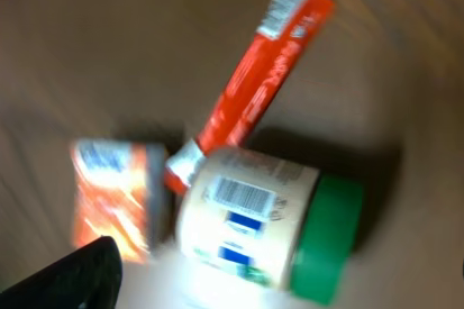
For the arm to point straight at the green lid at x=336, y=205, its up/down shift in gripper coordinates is 0.03 metres down.
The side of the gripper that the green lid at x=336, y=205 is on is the right.
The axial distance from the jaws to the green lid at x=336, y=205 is 0.07 metres.
